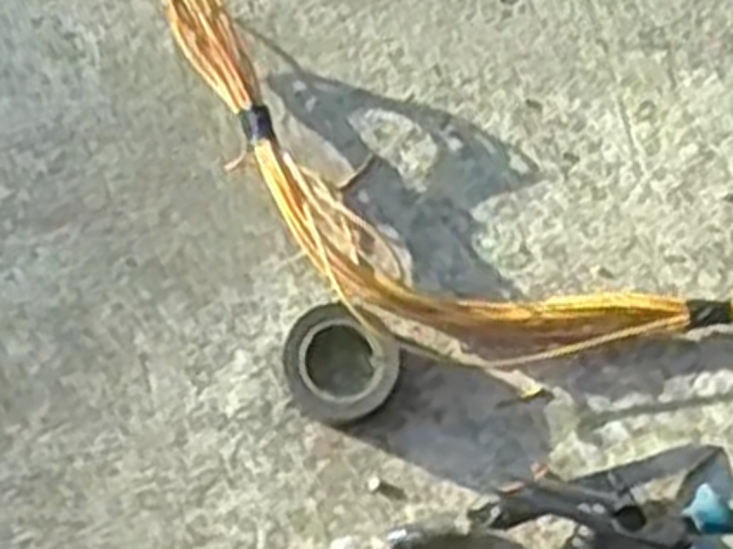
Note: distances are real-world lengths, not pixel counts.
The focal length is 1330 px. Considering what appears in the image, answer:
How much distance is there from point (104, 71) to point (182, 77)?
40mm

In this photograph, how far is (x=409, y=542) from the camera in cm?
59.0

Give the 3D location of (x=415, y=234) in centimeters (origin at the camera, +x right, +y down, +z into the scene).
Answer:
(2.4, -2.0, 65.7)

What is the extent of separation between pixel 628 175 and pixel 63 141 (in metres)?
0.28

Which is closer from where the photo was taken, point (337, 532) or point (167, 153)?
point (337, 532)

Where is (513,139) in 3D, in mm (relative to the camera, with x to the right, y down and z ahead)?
(74, -68, 671)

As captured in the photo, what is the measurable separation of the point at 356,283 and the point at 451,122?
10.5 cm

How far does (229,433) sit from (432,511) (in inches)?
4.03

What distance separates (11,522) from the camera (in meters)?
0.61

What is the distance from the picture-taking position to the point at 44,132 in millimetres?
676

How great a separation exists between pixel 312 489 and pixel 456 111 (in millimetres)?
205

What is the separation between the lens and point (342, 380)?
61.7 cm

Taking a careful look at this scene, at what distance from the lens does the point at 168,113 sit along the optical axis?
26.68 inches

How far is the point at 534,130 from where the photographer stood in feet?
2.21

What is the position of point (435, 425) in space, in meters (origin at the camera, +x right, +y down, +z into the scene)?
(0.033, 0.071, 0.623)

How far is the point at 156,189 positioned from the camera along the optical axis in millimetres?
665

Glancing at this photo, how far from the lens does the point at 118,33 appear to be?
2.271ft

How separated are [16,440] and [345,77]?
243 mm

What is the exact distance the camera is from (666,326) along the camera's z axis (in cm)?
62.3
